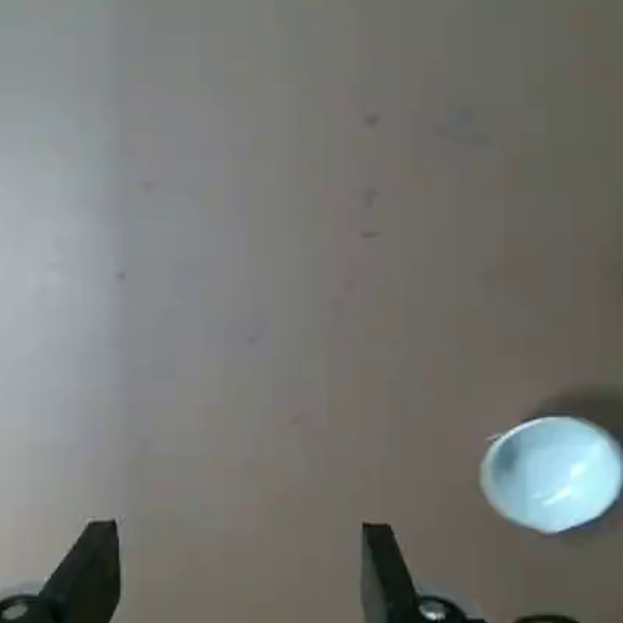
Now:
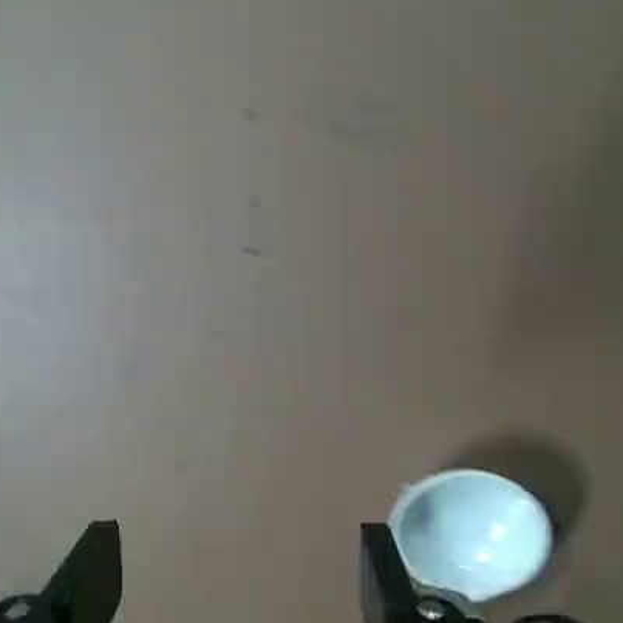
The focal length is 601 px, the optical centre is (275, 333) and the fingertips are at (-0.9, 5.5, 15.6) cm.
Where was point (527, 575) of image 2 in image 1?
[601, 508]
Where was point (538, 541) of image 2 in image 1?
[614, 477]
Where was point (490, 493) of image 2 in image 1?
[573, 436]
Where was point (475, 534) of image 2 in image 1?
[557, 472]
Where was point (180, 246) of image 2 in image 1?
[302, 234]
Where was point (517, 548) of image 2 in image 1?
[594, 483]
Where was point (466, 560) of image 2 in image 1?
[548, 495]
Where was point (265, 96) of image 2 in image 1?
[383, 105]
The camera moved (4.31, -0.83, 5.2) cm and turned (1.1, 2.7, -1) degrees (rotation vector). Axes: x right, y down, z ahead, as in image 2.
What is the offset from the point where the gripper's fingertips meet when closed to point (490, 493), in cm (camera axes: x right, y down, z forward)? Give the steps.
Match in image 1: (573, 436)
Lens distortion: small
Corrected for the turn = (573, 436) rotated by (-1.1, -2.7, 1) degrees = (538, 450)
Parallax in x = 538 - 490 = 48 px
Pixels from centre = 538 - 275 = 263 px
Depth = (focal length × move right - pixels from centre × move ahead) / parallax = (601 × 4.31 - 263 × 5.2) / 48 = (2590.31 - 1367.6) / 48 = 1222.71 / 48 = 25.5 cm
Right of the camera = (x - centre x) × depth / focal length = (490 - 275) × 25.5 / 601 = 9.1 cm
Down from the camera = (y - centre y) × depth / focal length = (493 - 333) × 25.5 / 601 = 6.8 cm
Offset = (right, down, depth) - fingertips = (9.1, 6.8, 25.5) - (-0.9, 5.5, 15.6) = (10.0, 1.3, 9.9) cm
Would the fingertips close on that exact spot? no
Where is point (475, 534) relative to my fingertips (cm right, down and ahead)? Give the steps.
Match in image 1: (557, 472)
Lens distortion: small
Corrected for the turn = (557, 472) rotated by (-1.1, -2.7, 1) degrees = (522, 486)
Parallax in y = 486 - 534 = -48 px
Pixels from centre = 486 - 333 = 153 px
Depth = (focal length × move down - pixels from centre × move ahead) / parallax = (601 × (-0.83) - 153 × 5.2) / (-48) = (-498.83 - 795.6) / (-48) = -1294.43 / (-48) = 27.0 cm
Right of the camera = (x - centre x) × depth / focal length = (475 - 275) × 27.0 / 601 = 9.0 cm
Down from the camera = (y - centre y) × depth / focal length = (534 - 333) × 27.0 / 601 = 9.0 cm
Offset = (right, down, depth) - fingertips = (9.0, 9.0, 27.0) - (-0.9, 5.5, 15.6) = (9.9, 3.5, 11.4) cm
Would the fingertips close on that exact spot? no
